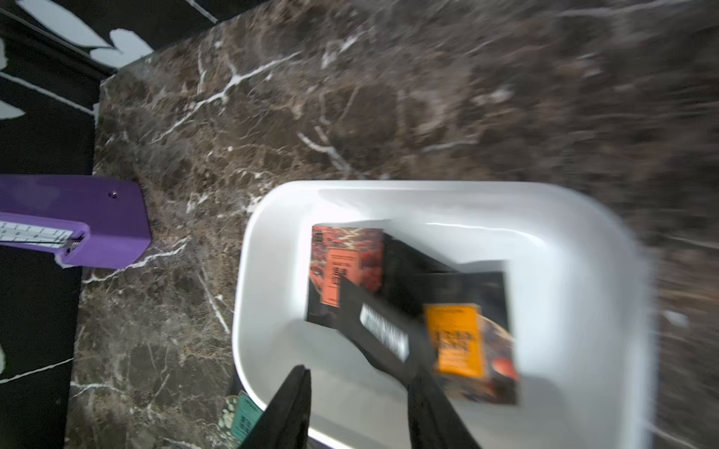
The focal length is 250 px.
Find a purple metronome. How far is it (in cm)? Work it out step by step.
Pixel: (78, 217)
Edges: (75, 266), (76, 175)
Apparent size = √((76 − 75)² + (266 − 175)²) = 91 px
Physical size ≈ 11.3 cm
Depth = focal length × physical size ÷ apparent size = 250 × 11.3 ÷ 91 = 31.0 cm
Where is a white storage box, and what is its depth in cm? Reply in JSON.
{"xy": [272, 217], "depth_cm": 21.2}
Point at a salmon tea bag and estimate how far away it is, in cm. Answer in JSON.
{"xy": [345, 264], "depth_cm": 22.6}
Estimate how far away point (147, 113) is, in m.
0.397
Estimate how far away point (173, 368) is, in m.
0.328
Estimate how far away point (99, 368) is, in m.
0.397
